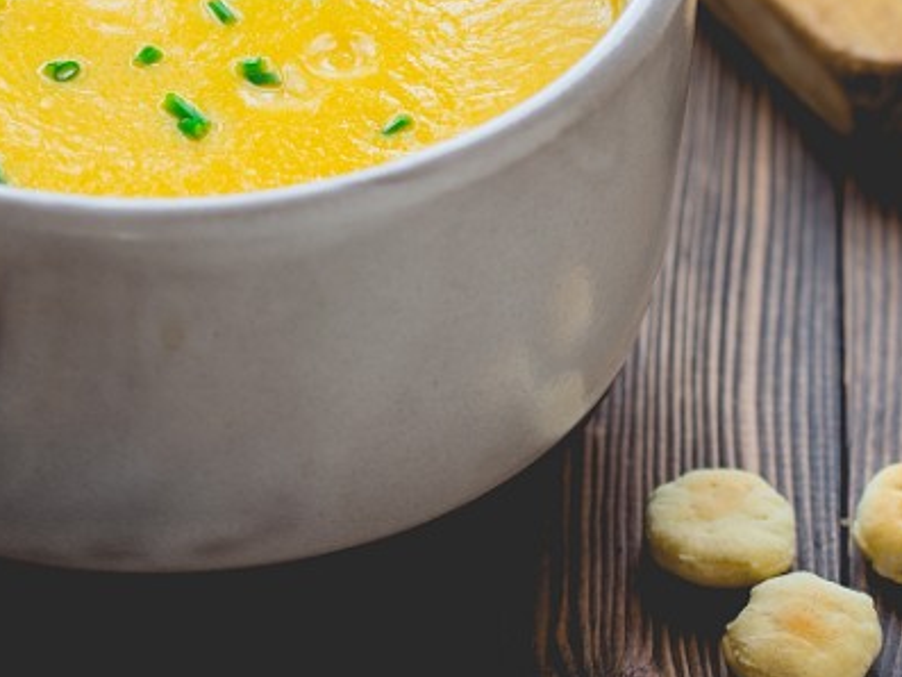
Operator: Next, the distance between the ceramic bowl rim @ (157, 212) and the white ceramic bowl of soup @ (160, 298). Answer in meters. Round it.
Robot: approx. 0.01 meters
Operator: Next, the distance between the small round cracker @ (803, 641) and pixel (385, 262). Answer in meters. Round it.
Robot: approx. 0.08 meters
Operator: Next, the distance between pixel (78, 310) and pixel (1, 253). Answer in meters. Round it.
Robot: approx. 0.01 meters
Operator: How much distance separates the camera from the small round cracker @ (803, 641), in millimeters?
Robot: approx. 514 millimeters
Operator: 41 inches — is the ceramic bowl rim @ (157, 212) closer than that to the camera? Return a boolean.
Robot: true
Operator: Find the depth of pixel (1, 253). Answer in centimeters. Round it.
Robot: approx. 47 centimeters
